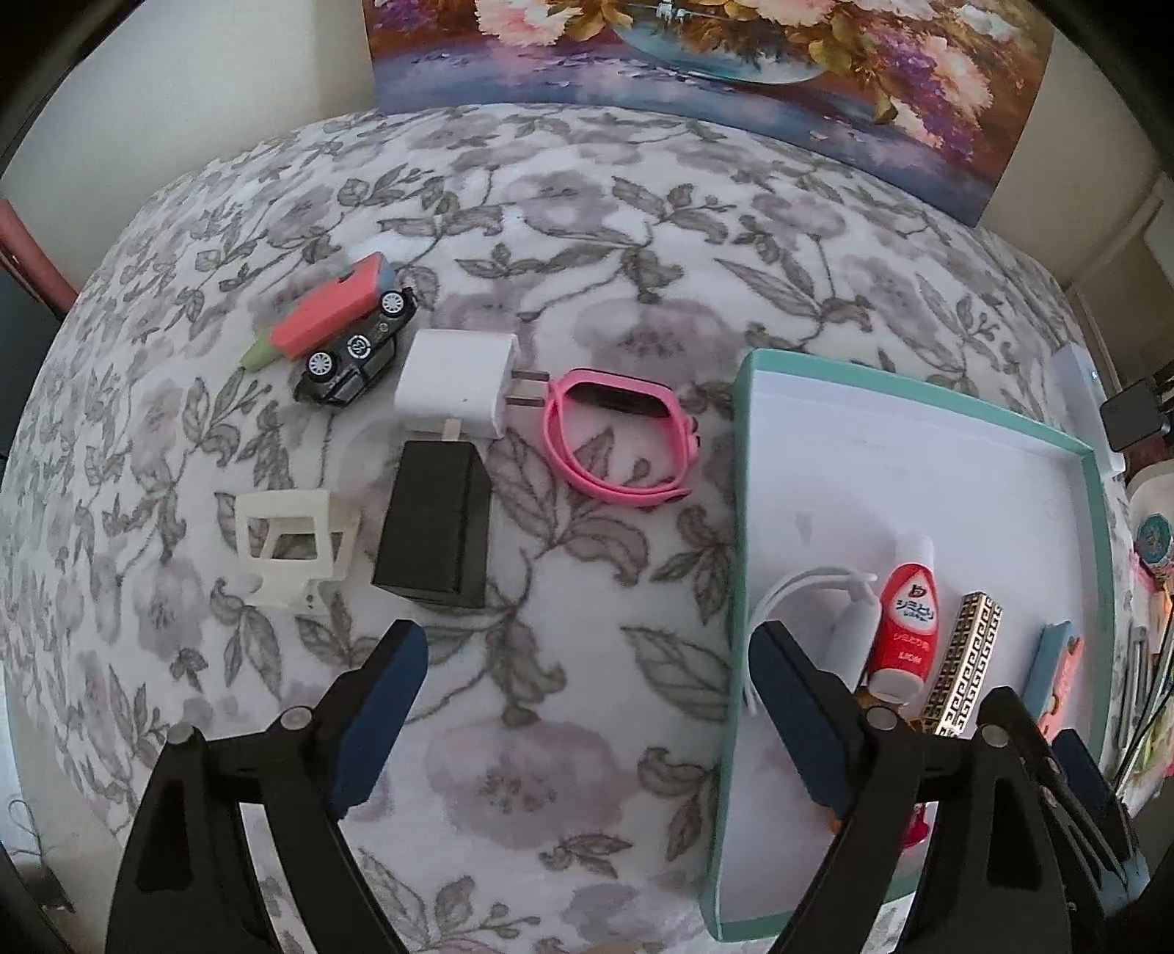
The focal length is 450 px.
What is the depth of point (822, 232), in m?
0.221
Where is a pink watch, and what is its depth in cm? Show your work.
Pixel: (585, 385)
Endpoints: (542, 422), (696, 457)
Apparent size = sqrt((696 - 542)^2 + (457 - 422)^2) = 158 px
Real size ≈ 5.9 cm
Depth = focal length * real size / apparent size = 450 * 5.9 / 158 = 16.8 cm
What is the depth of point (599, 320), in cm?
19.6
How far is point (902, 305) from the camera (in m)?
0.206
